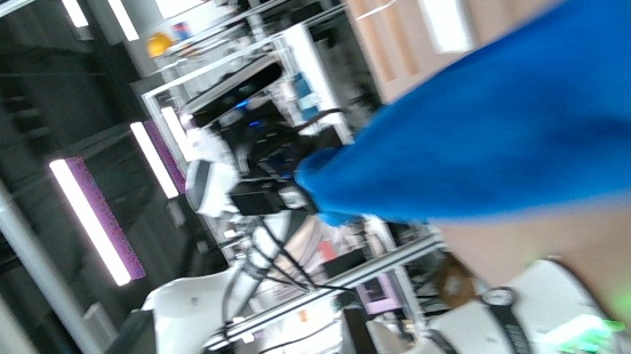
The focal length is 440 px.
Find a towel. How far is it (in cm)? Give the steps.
Pixel: (502, 142)
Endpoints: (460, 60), (546, 206)
Size in the image = √((546 − 460)² + (206 − 60)²) = 169 px
Real size ≈ 9.8 cm
Depth = focal length × real size ÷ size in the image = 440 × 9.8 ÷ 169 = 25.5 cm
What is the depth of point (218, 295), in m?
0.580
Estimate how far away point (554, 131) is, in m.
0.239
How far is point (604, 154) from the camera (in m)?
0.230
